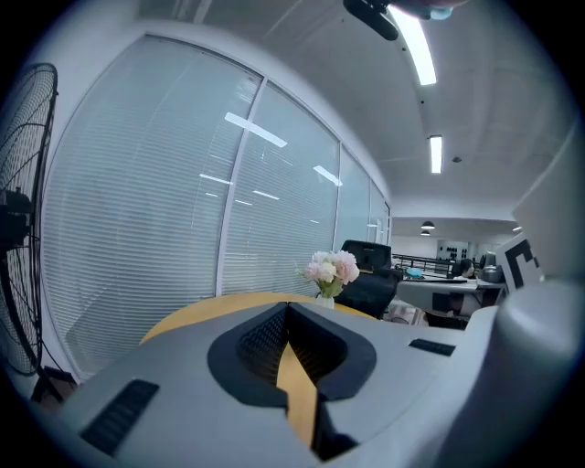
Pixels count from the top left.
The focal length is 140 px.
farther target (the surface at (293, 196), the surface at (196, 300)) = surface at (293, 196)
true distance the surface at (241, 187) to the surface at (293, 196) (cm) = 42
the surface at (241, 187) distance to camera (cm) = 78
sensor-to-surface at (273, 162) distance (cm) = 92
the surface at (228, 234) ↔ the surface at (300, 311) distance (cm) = 75
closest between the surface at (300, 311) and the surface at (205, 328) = surface at (205, 328)
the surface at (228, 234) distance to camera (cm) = 75
